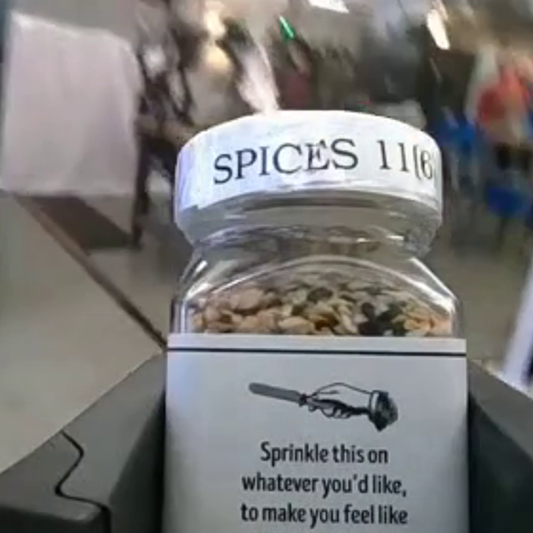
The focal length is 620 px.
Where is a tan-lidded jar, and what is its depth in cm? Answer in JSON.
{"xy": [307, 187], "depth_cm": 8.4}
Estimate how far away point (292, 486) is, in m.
0.08
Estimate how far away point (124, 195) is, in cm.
485.1
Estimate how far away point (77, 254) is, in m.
3.97
